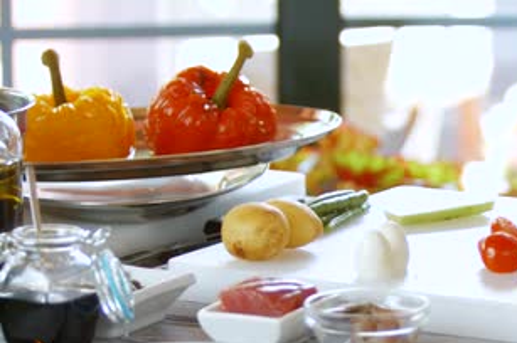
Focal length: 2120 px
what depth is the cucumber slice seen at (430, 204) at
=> 1.97m
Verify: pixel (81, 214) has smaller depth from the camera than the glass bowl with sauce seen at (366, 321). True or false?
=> false
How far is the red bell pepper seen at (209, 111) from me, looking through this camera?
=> 1.89m
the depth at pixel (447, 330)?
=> 1.67m
